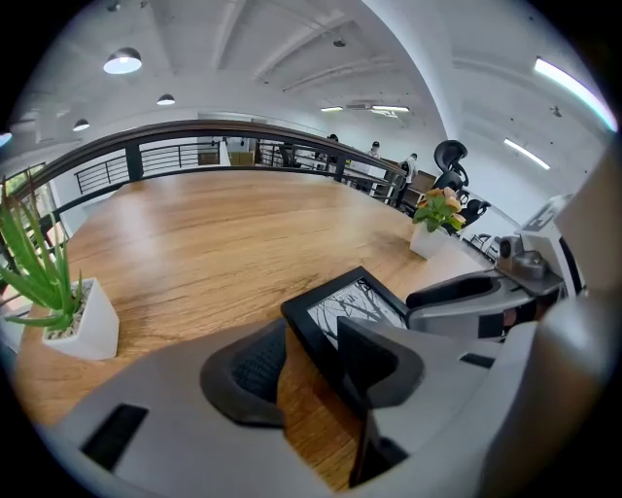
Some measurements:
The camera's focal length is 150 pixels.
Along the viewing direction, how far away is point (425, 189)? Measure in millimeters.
3728 millimeters
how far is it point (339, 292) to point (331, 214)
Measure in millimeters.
227 millimeters
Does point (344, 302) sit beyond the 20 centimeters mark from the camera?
No
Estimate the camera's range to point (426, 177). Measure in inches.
141.1 inches
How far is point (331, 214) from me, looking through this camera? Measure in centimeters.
33.4 centimeters
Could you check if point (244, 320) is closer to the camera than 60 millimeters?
No
